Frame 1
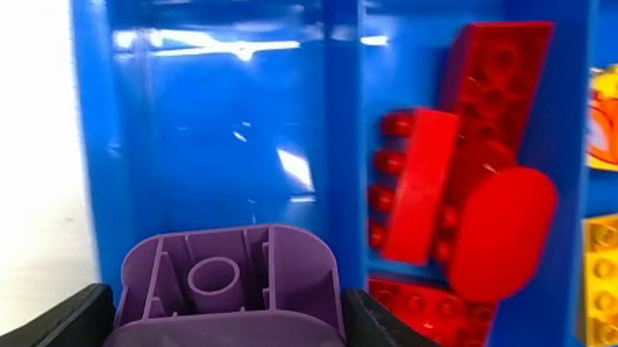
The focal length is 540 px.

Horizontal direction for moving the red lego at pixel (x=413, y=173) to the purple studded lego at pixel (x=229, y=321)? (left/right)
left
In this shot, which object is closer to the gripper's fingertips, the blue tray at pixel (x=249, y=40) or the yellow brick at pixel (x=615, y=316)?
blue tray
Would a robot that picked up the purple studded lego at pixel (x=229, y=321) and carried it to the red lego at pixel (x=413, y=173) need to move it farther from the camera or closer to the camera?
farther
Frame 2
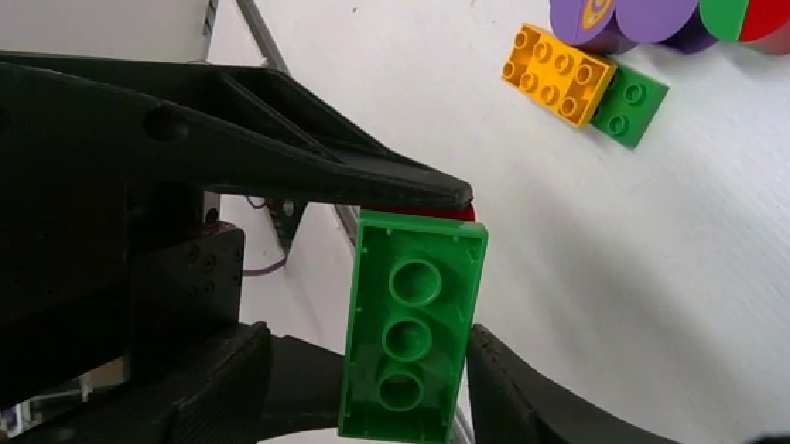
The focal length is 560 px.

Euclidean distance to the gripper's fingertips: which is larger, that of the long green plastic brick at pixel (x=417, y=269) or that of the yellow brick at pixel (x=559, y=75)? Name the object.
yellow brick
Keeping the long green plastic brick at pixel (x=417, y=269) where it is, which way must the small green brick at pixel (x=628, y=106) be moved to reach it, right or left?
left
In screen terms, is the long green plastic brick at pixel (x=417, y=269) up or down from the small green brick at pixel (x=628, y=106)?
down
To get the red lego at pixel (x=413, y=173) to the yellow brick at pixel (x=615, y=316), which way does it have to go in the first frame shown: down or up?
down
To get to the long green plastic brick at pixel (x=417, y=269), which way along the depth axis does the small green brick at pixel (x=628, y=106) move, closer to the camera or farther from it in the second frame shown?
closer
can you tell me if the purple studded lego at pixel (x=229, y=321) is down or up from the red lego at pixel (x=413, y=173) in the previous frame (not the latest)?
down
